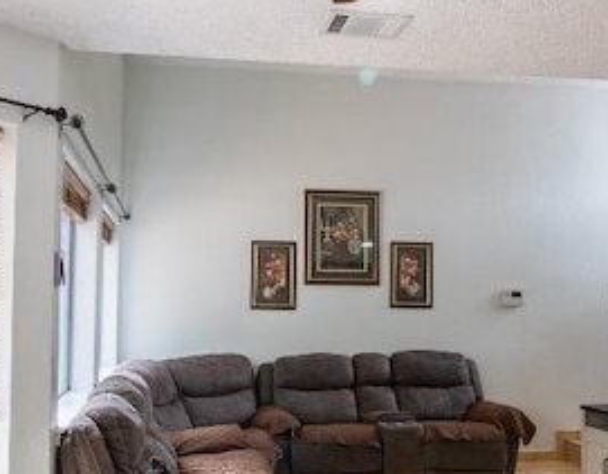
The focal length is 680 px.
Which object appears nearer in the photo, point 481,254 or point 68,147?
point 68,147

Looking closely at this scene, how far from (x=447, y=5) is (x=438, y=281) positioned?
419cm

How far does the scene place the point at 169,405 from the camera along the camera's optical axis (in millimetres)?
5024

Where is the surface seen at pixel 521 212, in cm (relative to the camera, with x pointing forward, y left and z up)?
(663, -202, 22)

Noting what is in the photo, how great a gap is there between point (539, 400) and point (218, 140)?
3.80 meters

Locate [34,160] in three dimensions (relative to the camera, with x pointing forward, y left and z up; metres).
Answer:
(2.57, 1.04, 0.29)

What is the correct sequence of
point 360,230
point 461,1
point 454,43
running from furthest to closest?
point 360,230, point 454,43, point 461,1

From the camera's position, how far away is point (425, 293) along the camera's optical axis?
6.38 m

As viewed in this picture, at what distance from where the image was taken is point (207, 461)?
4.07 metres

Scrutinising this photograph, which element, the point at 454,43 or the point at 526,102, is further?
the point at 526,102

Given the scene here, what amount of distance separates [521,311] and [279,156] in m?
2.68

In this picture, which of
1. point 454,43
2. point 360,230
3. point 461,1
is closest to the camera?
point 461,1

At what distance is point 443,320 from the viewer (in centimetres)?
640

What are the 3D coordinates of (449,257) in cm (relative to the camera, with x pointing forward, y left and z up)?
(646, -133, -20)

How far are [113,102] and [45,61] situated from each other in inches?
101

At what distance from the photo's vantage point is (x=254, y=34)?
8.98 ft

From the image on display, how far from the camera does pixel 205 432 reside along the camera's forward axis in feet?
15.1

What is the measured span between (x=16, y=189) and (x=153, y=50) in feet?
2.80

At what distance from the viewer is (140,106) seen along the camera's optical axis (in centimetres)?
597

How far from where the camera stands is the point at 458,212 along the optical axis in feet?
21.4

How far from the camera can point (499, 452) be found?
5.38 meters

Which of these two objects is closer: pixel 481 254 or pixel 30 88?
pixel 30 88

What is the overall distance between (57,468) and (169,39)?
1804mm
